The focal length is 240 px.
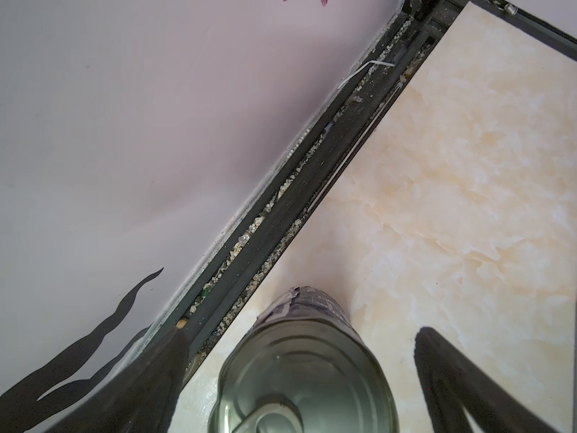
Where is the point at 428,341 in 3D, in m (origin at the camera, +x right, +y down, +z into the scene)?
(0.050, 0.042, 0.086)

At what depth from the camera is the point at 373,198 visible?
0.698 feet

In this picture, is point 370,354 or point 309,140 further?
point 309,140

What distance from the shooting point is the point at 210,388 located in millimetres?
203

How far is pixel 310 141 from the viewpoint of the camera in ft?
0.905

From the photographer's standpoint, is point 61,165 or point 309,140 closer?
point 61,165

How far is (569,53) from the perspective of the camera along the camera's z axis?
0.220 m

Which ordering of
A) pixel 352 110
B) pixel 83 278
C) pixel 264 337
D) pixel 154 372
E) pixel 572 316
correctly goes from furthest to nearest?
pixel 352 110 > pixel 572 316 > pixel 83 278 > pixel 264 337 > pixel 154 372

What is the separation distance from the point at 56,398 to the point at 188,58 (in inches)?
10.15

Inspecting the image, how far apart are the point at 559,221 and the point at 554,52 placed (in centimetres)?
15.6

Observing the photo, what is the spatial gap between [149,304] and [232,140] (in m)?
0.166

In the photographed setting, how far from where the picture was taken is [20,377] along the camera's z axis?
15.5cm

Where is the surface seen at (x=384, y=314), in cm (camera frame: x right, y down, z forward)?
(7.9, 7.4, 19.8)

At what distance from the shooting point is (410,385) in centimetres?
18.9

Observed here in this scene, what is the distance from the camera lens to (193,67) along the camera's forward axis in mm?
113

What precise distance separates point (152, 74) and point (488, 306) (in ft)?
0.872

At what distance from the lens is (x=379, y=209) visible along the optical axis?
211 millimetres
